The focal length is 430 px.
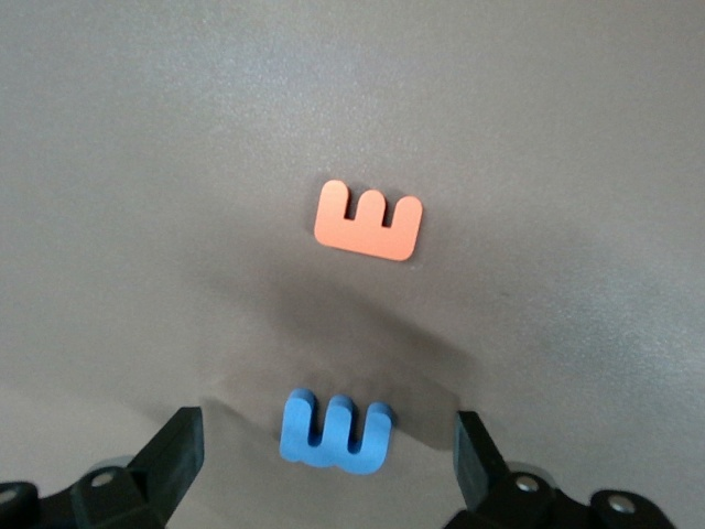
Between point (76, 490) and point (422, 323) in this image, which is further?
point (422, 323)

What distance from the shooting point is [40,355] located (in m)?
0.155

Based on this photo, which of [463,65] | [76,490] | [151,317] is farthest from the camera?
[151,317]

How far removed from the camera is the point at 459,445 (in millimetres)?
141

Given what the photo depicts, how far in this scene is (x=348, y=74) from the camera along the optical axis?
0.132m

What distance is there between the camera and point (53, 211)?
0.146m

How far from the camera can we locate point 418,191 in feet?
0.449

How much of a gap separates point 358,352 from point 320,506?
6.2cm

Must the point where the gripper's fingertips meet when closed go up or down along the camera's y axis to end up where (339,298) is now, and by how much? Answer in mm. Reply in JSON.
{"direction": "up", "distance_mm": 53}

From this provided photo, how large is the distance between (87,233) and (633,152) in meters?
0.181

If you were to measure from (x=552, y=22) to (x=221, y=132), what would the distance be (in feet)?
0.350

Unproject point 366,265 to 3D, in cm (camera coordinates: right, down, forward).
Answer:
(0.3, -0.1, 14.2)

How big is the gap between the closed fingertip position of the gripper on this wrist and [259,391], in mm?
33

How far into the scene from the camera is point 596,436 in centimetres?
14.6

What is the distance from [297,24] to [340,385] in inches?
4.65

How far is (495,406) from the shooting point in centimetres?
14.7

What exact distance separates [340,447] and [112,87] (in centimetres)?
14.1

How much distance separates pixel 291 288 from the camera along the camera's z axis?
0.145m

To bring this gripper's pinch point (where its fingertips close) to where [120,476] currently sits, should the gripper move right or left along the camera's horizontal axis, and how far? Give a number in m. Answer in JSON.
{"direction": "left", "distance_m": 0.048}

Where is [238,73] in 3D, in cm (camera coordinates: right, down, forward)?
(-3.7, -6.2, 13.4)

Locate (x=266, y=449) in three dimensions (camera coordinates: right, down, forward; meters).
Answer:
(-0.033, 0.066, 0.156)

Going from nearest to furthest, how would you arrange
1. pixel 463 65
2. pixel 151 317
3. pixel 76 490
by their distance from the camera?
1. pixel 76 490
2. pixel 463 65
3. pixel 151 317

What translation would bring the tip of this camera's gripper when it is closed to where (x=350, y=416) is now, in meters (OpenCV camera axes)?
(0.009, -0.013, -0.021)

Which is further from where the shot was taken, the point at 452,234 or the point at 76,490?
the point at 452,234

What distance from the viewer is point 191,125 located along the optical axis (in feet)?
0.453

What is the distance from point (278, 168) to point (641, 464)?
0.525 feet
